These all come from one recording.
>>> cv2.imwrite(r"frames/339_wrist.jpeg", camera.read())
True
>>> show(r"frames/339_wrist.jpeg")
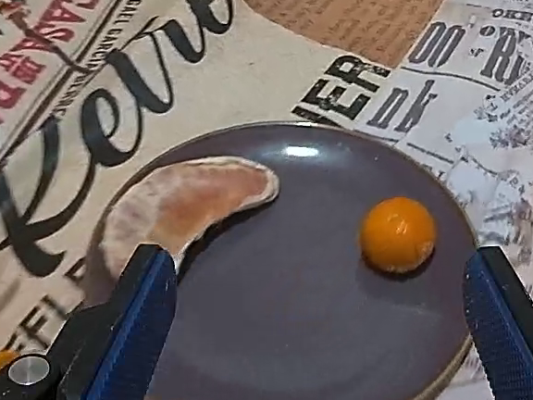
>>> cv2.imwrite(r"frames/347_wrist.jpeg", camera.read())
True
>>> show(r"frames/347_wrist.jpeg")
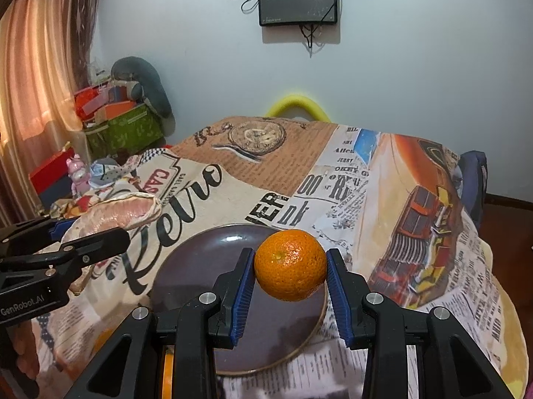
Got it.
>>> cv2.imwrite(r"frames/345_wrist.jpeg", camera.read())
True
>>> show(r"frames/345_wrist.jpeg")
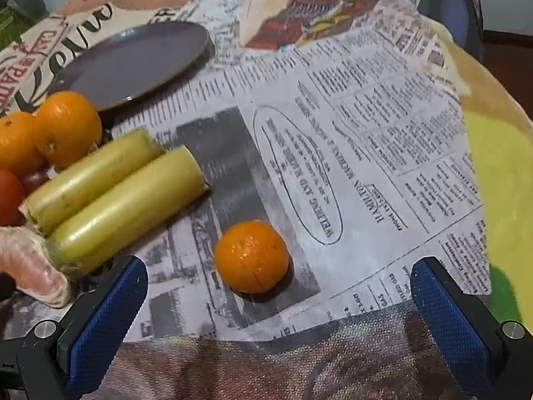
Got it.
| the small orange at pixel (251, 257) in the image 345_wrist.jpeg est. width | 0.036 m |
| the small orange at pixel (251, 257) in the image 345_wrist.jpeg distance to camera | 0.151 m |
